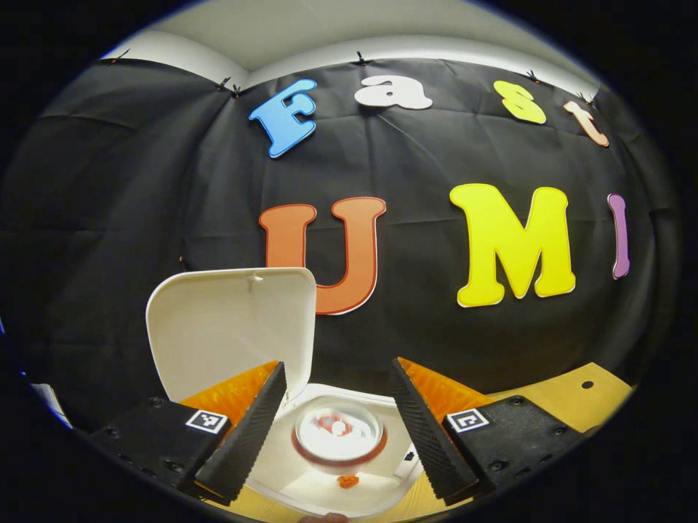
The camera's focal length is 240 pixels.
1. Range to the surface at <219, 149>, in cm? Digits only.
60.9
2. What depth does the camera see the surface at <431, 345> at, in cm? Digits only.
45.8
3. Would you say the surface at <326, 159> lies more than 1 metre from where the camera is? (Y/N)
N
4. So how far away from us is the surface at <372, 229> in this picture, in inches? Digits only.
20.3
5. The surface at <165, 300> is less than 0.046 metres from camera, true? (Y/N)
N
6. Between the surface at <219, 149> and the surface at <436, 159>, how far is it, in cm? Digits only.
67.2
